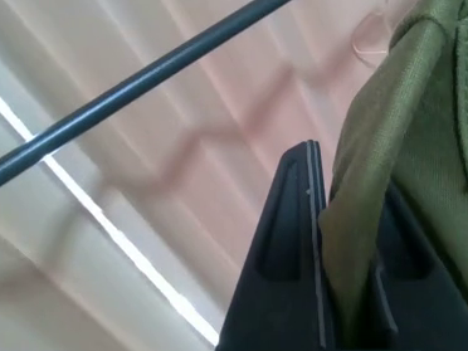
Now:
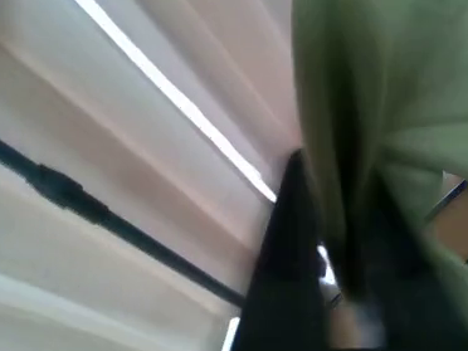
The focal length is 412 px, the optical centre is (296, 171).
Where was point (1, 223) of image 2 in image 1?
out of view
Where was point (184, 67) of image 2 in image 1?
[201, 293]
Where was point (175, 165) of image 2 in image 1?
out of view
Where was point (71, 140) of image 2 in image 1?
out of view
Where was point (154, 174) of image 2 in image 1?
out of view
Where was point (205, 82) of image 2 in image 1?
[219, 302]
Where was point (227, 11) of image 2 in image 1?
[240, 240]
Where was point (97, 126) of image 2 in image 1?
[117, 342]
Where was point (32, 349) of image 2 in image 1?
out of view
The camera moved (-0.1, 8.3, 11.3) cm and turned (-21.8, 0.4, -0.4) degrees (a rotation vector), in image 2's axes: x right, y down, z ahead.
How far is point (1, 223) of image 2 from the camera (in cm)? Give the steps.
Same point in image 1: out of view, so can't triangulate
Estimated depth ≈ 60.5 cm
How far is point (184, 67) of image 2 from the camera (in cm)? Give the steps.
Same point in image 1: (201, 293)
Lens distortion: small
With the camera's turn undone = (201, 293) rotated by (21.8, -0.4, 0.4) degrees = (201, 132)
Parallax in y = 132 - 67 = 65 px
Pixels from centre = 132 - 171 = -39 px
Depth = (focal length × move down - pixels from centre × move ahead) / parallax = (412 × 8.3 - (-39) × 11.3) / 65 = (3419.6 - (-440.7)) / 65 = 3860.3 / 65 = 59.4 cm
